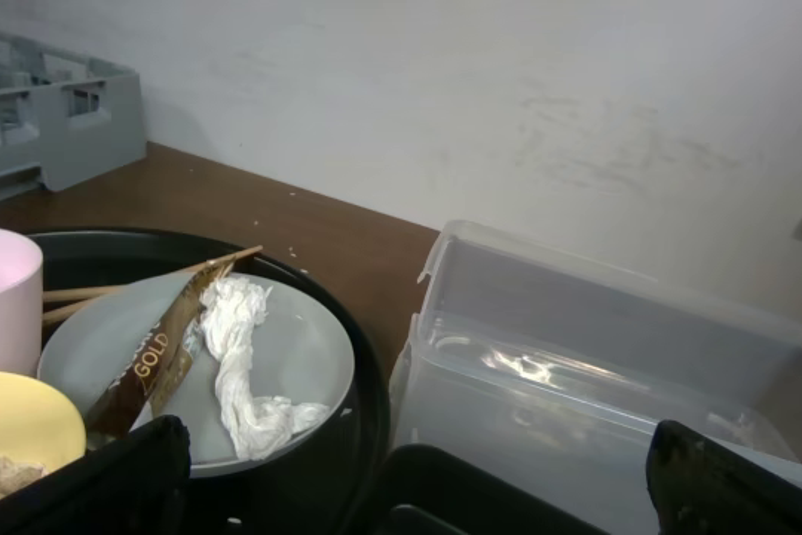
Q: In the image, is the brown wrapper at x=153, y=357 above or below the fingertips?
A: In the image, the brown wrapper at x=153, y=357 is above the fingertips.
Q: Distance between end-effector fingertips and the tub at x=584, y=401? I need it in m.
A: That's about 0.167 m.
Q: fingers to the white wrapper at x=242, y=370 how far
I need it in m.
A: Around 0.262 m, I'd say.
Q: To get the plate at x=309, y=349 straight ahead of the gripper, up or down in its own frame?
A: For pointing at the plate at x=309, y=349, the required vertical shift in the gripper frame is down.
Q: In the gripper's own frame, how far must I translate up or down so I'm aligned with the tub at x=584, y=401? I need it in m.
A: The up/down move of the end effector in its own frame that lines it up with the tub at x=584, y=401 is 0.087 m down.
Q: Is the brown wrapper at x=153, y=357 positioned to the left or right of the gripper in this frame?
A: left
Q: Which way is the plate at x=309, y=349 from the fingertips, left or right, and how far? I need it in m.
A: For the plate at x=309, y=349: 0.081 m left.
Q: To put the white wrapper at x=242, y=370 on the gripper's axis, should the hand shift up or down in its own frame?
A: For pointing at the white wrapper at x=242, y=370, the required vertical shift in the gripper's frame is down.
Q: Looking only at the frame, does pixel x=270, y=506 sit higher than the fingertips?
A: No.
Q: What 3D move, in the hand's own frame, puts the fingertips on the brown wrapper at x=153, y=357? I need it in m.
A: You'd move 0.158 m left, 0.097 m down and 0.165 m forward.
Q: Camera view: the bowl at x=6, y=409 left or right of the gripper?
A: The answer is left.
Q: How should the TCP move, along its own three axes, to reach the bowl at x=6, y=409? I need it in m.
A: In the end effector's frame, the offset from the fingertips to the bowl at x=6, y=409 is 0.196 m left, 0.086 m down and 0.106 m forward.
